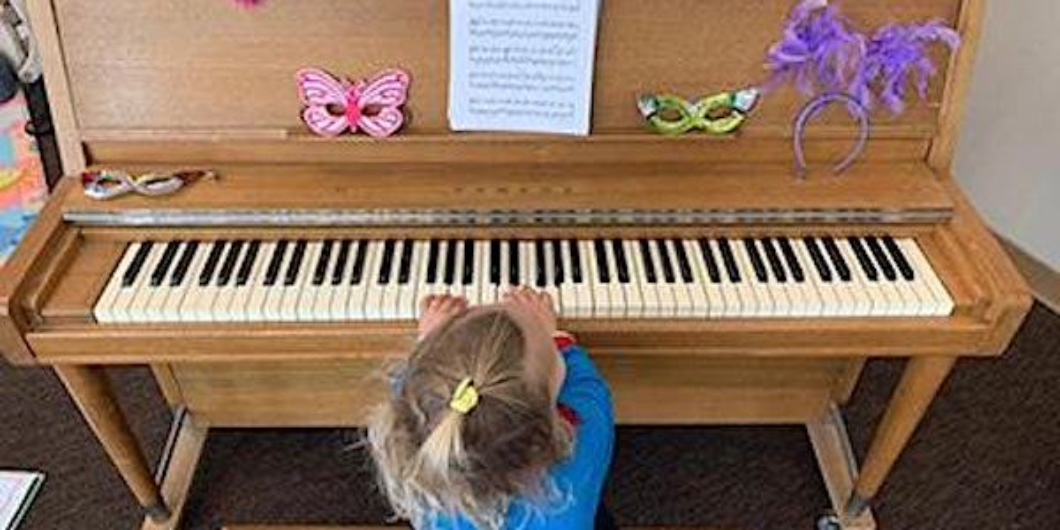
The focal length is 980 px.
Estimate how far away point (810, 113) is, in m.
1.56
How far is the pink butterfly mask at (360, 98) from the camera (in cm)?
151.8
